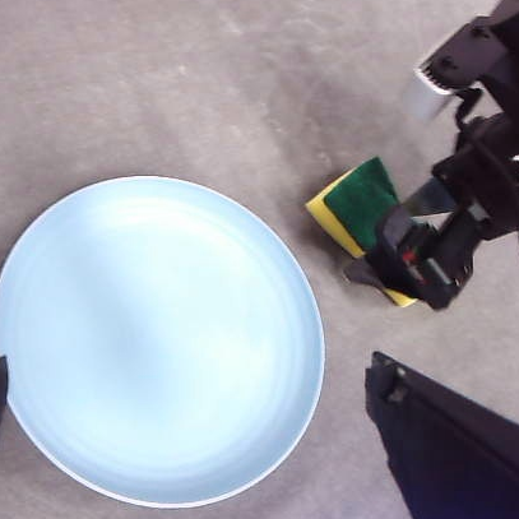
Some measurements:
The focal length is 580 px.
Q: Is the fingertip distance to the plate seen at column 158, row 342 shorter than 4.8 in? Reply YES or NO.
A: NO.
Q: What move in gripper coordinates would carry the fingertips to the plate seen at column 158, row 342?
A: Left: 0.7 in, down: 4.1 in and forward: 8.0 in.
